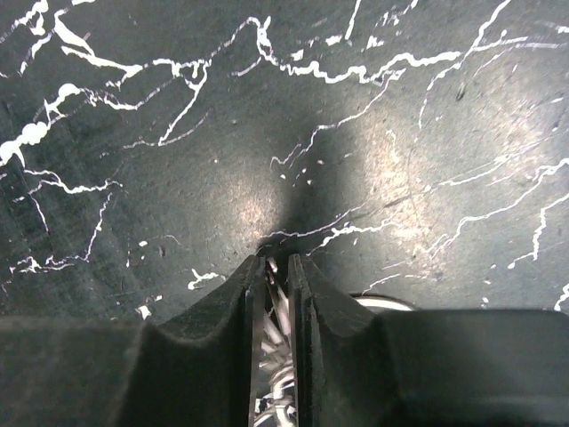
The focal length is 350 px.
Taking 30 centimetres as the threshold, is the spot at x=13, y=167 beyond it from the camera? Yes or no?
No
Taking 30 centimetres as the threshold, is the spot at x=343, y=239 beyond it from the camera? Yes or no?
No
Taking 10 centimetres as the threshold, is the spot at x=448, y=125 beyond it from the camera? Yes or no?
Yes
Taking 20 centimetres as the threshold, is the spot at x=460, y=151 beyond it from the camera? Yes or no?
No
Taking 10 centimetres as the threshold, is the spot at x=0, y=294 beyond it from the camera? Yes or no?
Yes
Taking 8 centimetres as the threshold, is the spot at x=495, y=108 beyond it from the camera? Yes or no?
Yes
